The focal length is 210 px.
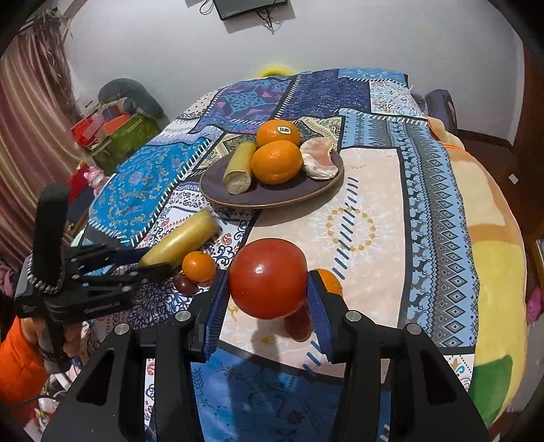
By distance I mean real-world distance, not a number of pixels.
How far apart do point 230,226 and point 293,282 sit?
161 millimetres

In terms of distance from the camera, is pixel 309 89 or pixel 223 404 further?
pixel 309 89

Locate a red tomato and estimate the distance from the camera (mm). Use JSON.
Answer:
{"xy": [269, 277], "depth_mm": 102}

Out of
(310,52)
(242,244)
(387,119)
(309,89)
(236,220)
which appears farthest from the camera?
(310,52)

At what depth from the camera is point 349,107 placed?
36.0 cm

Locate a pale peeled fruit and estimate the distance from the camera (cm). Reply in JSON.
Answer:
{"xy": [320, 158], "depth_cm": 26.2}

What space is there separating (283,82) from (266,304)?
61.2cm

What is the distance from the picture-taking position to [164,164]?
1.243 ft

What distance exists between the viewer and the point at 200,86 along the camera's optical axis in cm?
119.4

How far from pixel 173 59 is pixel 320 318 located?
1645 millimetres

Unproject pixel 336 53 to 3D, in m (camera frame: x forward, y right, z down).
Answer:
(0.888, 0.420, -1.027)

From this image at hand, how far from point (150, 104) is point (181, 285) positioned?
5.304ft

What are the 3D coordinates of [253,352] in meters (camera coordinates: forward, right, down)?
(0.150, -0.010, 0.104)

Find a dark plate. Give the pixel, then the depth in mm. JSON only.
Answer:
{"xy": [218, 190], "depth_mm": 269}

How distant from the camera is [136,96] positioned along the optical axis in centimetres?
112.7

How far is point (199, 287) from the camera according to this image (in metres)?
0.204

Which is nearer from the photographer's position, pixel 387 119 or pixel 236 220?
pixel 236 220

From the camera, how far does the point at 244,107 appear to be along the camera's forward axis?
18.21 inches

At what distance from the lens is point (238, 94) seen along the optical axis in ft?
1.621

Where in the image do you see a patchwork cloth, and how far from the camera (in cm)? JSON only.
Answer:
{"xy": [425, 190], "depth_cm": 20.1}

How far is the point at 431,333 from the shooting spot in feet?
0.389
